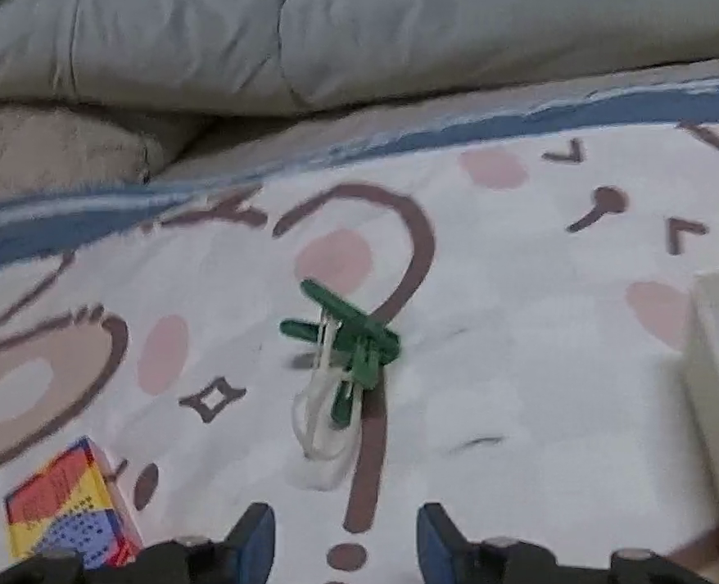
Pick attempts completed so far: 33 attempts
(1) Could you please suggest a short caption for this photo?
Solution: Green clip on patterned fabric
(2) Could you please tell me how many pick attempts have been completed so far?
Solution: 33 attempts
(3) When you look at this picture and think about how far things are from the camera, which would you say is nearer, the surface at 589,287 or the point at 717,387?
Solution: point at 717,387
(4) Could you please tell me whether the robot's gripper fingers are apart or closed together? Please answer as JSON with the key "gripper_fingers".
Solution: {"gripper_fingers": "apart"}
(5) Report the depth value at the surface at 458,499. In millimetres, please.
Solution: 208
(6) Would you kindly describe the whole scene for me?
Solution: A green clip-like object with pale loops attached lies on a white fabric printed with brown and pink shapes. A colourful box is at the lower left, a whitish object is at the right edge, and two dark gripper fingers reach in from the bottom. Grey-green and beige padded fabric fills the background beyond a blue border.
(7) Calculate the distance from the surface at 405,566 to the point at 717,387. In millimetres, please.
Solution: 121
